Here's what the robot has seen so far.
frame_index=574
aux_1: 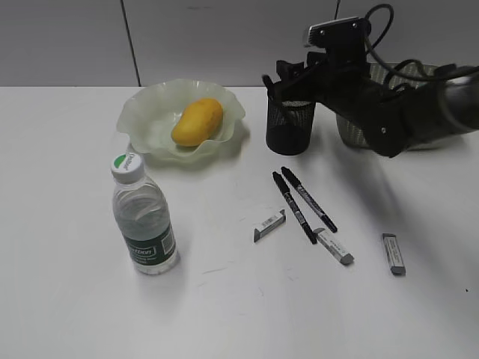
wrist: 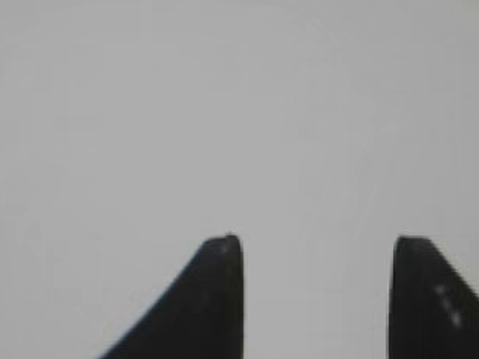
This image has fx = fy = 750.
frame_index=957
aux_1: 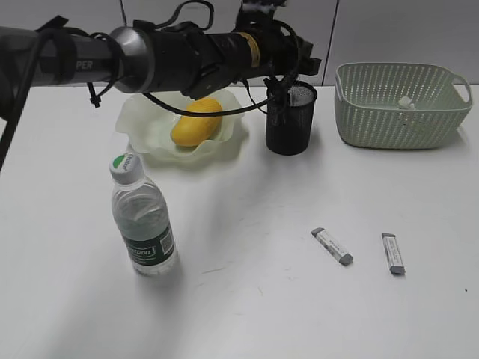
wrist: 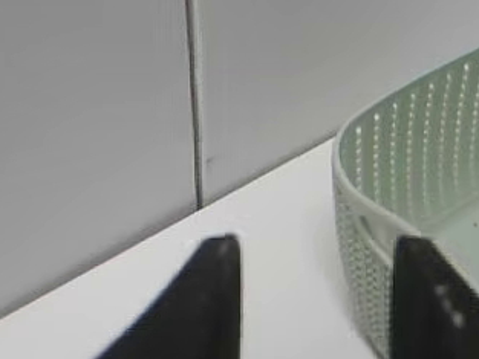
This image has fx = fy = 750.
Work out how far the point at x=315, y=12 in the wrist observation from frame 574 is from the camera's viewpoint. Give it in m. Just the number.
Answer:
0.517
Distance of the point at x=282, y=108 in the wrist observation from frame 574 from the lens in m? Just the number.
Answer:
0.465
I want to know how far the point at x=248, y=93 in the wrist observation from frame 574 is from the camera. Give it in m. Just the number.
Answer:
0.472
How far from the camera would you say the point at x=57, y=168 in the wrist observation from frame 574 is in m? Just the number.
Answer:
0.439
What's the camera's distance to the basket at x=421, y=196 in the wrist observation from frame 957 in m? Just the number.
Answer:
0.347
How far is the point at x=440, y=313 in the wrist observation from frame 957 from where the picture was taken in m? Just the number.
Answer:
0.093
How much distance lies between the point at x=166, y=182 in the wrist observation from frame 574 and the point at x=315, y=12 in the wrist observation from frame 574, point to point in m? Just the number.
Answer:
0.173
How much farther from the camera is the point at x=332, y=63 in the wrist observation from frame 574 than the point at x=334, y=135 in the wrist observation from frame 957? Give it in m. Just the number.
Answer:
0.078
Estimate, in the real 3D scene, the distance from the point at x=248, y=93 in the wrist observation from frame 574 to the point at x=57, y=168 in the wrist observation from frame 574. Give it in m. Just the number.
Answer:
0.122
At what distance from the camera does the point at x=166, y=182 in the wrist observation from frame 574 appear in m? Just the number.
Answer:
0.432
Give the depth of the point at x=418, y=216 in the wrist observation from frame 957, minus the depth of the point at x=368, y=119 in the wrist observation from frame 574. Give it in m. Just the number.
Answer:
-0.107
